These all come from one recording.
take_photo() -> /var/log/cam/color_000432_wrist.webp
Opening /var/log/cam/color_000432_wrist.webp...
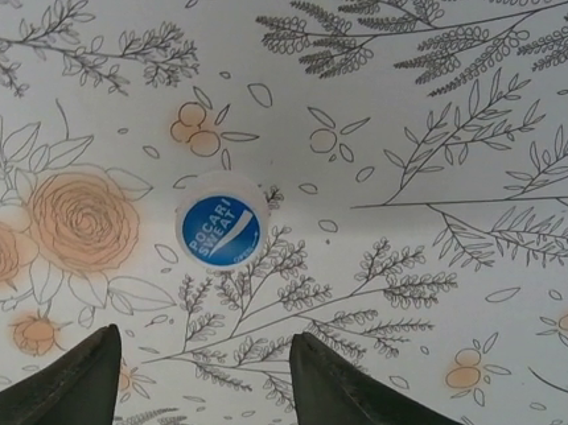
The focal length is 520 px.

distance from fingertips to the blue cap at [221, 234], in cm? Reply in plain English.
About 3.5 cm straight-line.
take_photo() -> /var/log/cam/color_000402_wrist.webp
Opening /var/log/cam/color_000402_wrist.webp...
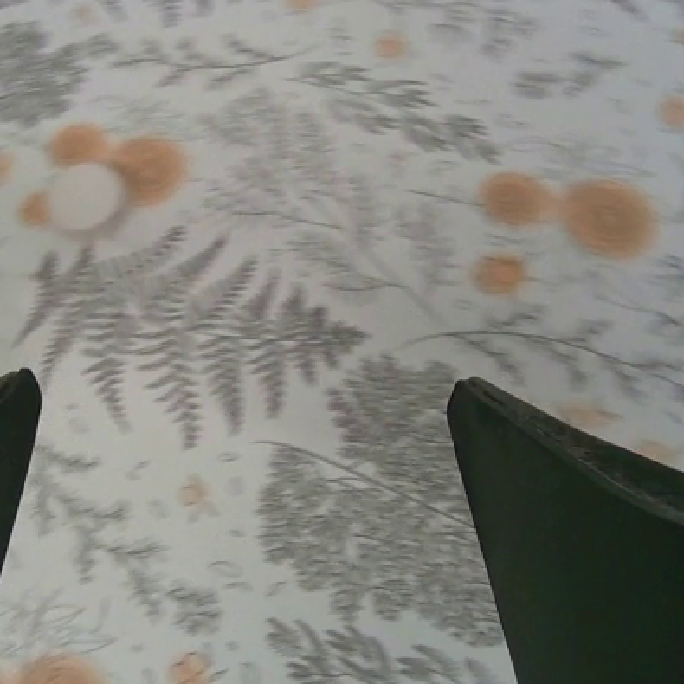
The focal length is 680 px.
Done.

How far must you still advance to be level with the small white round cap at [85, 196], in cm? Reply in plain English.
16.7 cm ahead.
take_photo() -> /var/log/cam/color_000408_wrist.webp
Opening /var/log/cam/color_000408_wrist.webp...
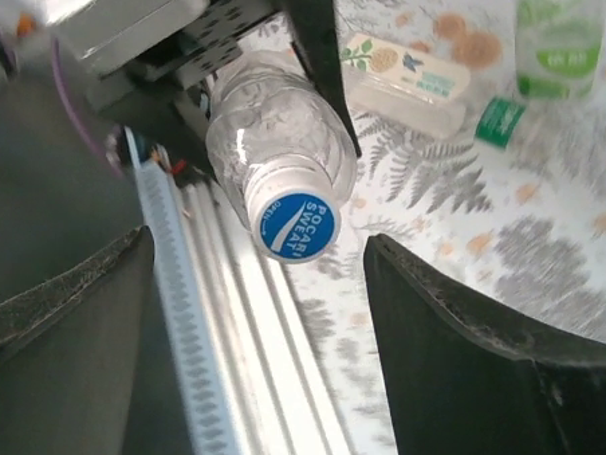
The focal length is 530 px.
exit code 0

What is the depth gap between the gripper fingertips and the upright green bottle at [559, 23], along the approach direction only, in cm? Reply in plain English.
Approximately 23.5 cm.
